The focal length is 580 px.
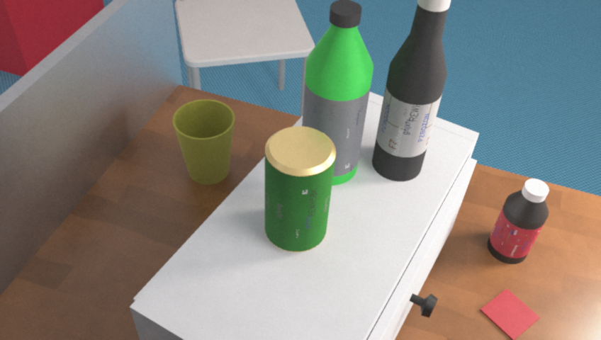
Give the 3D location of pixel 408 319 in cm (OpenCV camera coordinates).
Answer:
(14.0, 19.4, 75.7)

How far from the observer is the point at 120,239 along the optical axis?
2.707 feet

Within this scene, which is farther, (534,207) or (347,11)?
(534,207)

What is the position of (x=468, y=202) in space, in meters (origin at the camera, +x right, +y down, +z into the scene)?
(0.260, 0.051, 0.905)

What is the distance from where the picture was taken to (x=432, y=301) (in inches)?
25.95

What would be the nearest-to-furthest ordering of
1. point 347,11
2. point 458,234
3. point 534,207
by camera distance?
1. point 347,11
2. point 534,207
3. point 458,234

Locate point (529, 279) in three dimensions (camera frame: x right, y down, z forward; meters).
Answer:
(0.317, 0.152, 0.809)

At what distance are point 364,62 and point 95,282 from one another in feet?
1.531

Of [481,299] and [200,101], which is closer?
[481,299]

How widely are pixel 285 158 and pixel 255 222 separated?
128 millimetres

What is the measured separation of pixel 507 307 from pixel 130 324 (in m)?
0.489

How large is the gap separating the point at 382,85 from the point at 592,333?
1.927m

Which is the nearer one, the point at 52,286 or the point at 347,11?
the point at 347,11

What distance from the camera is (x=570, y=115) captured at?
2.497m

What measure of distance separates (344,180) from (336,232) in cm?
7.5

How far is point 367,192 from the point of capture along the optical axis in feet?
2.194

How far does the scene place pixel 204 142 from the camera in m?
0.827

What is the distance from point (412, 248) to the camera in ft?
2.016

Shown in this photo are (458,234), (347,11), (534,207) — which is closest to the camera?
(347,11)

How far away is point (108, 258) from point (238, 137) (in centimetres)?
30.2

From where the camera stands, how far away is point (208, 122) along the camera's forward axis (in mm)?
906

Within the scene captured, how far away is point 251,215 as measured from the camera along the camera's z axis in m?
0.637

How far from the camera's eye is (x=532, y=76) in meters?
2.689
